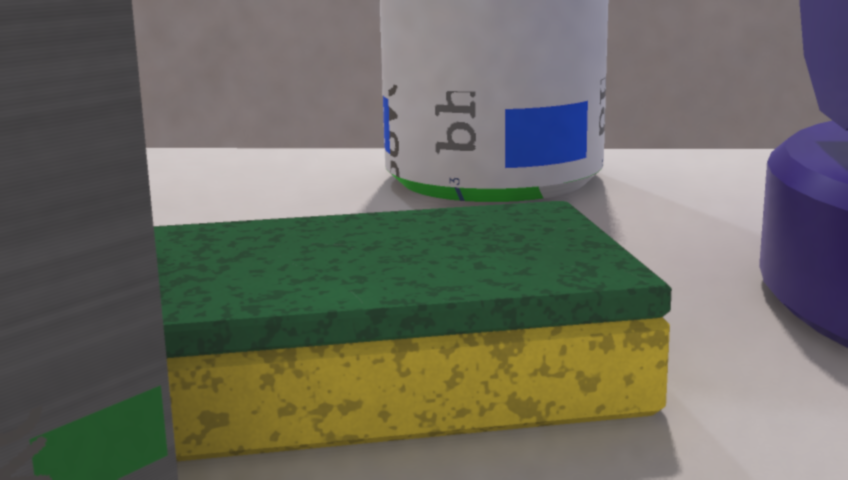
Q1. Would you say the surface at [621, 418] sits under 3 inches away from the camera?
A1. No.

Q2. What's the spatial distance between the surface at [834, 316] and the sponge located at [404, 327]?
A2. 3.9 inches.

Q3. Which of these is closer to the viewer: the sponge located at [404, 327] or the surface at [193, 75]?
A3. The sponge located at [404, 327].

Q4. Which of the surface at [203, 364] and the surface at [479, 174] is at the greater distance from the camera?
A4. The surface at [479, 174].

